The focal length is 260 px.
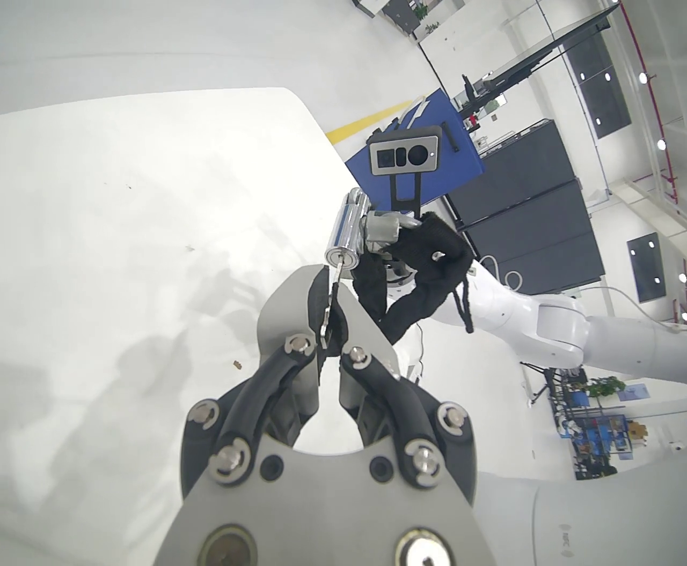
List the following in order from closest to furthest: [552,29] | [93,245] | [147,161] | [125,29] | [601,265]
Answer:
1. [93,245]
2. [147,161]
3. [125,29]
4. [601,265]
5. [552,29]

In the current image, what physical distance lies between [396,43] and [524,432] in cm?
666.1

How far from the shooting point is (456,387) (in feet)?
7.40

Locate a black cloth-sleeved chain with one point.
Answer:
[429, 258]

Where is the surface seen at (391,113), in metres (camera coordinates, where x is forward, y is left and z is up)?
(3.240, -0.813, 2.249)

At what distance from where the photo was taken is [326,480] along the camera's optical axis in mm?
56

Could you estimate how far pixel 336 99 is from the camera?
2.32m

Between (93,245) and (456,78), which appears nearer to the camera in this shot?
(93,245)

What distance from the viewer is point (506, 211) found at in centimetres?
349.1

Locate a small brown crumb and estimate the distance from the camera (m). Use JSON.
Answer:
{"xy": [236, 365], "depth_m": 0.269}

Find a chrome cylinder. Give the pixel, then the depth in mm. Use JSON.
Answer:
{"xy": [345, 231], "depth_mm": 155}

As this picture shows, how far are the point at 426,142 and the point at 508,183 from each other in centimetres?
405.9

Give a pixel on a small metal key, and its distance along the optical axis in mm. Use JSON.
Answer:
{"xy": [324, 328], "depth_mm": 119}

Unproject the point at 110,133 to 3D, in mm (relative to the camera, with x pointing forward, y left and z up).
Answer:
(245, 223, 157)

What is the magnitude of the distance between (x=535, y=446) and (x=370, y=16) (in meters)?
7.50

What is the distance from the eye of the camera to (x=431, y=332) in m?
2.27

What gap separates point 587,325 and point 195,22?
213.1cm

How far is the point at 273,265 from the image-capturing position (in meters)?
0.35

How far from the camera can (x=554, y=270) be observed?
355.1cm

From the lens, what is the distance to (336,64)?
2633mm

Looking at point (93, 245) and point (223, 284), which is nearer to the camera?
point (93, 245)
